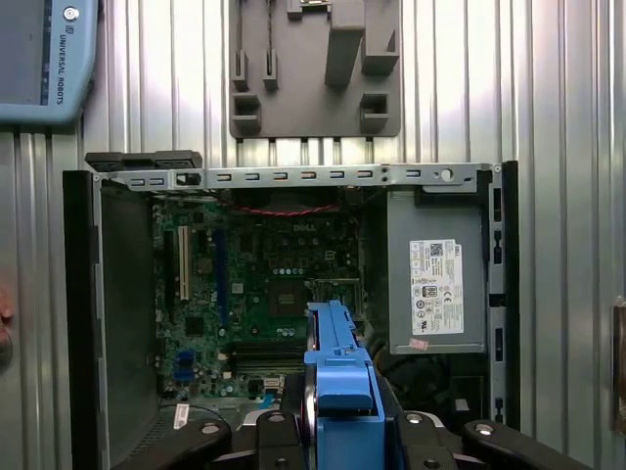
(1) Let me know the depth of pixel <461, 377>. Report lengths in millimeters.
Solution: around 320 millimeters
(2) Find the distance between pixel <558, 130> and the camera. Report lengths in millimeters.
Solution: around 475 millimeters
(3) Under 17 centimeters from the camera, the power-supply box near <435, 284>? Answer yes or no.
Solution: no
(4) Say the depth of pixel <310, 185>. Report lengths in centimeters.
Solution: around 30.2 centimeters
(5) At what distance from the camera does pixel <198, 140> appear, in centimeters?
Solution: around 47.8 centimeters
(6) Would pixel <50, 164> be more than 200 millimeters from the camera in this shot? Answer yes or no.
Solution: yes
